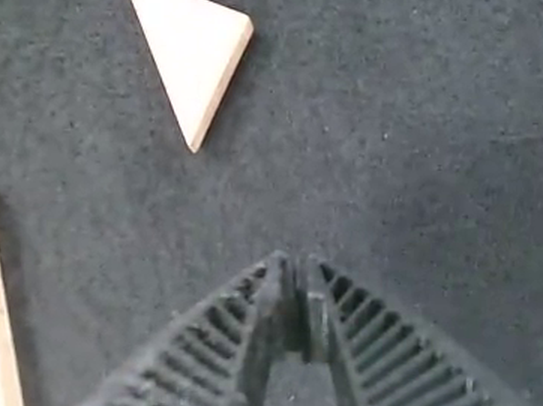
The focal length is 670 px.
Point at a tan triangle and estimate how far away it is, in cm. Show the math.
Location: (191, 45)
Edges: (155, 61), (253, 22)
Size in the image = sqrt((253 - 155)^2 + (61 - 22)^2) = 105 px
True size ≈ 2.5 cm
Depth = focal length * true size / size in the image = 670 * 2.5 / 105 = 16.0 cm
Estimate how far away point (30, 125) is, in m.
0.170
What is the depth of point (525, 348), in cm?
15.8
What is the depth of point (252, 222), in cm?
16.5
